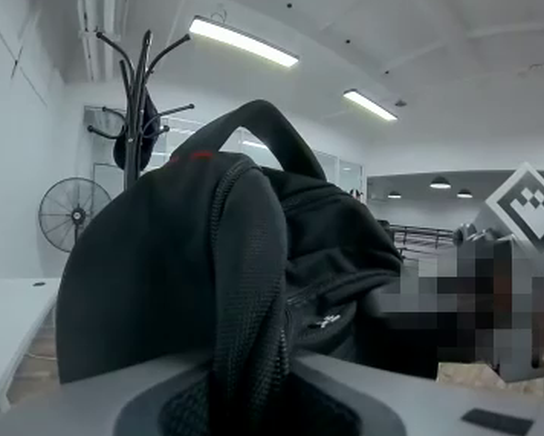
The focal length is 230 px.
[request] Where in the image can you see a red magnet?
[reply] Not visible.
[request] How far off is the rack located at [138, 104] from whoever took this picture? No need to be exact.
[reply] 0.6 m.
